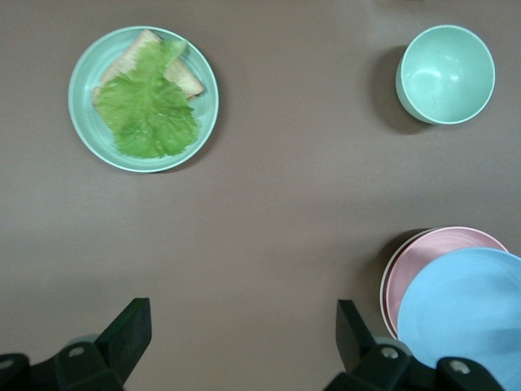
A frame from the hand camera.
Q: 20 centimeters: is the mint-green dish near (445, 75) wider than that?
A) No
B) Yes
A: A)
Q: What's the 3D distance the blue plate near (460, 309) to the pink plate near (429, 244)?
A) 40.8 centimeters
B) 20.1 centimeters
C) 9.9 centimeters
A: C)
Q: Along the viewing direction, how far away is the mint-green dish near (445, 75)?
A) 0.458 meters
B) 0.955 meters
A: A)
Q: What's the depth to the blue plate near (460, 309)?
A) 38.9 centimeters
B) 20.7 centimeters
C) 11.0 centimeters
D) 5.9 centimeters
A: A)
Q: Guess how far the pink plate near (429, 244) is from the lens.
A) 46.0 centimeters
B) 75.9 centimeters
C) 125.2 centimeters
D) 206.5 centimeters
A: A)
